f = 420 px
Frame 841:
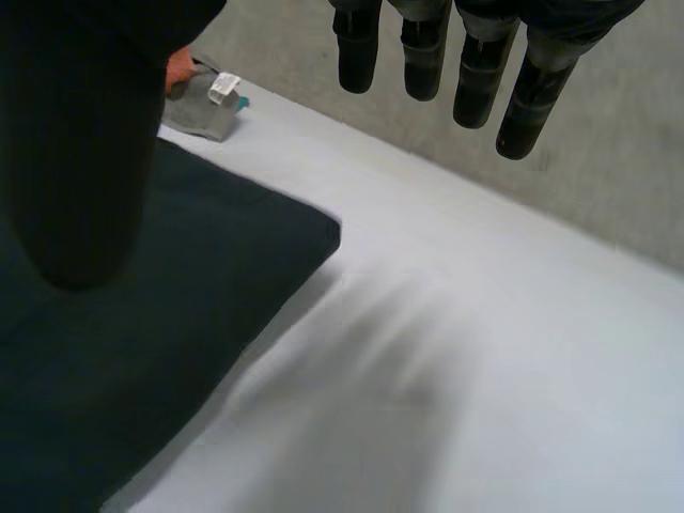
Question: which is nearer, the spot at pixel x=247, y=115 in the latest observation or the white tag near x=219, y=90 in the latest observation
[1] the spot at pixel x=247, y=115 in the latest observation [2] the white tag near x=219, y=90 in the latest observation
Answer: 2

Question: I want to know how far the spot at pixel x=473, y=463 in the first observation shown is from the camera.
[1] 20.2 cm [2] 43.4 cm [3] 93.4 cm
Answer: 1

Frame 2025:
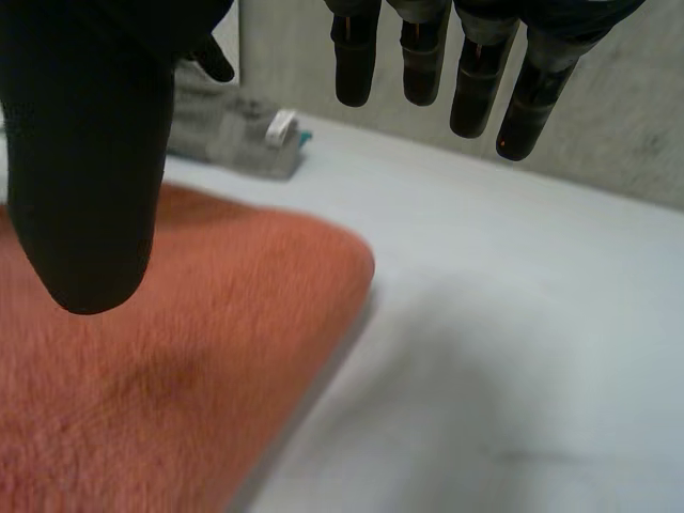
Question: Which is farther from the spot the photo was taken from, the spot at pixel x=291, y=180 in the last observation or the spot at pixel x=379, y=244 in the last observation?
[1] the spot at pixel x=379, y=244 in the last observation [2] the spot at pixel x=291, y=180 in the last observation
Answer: 2

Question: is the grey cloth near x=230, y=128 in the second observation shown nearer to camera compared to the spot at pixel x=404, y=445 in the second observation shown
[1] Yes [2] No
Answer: 2

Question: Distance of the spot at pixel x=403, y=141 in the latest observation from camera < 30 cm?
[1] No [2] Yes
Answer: 1

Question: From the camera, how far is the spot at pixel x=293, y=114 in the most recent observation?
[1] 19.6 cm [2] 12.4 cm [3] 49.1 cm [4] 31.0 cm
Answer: 3

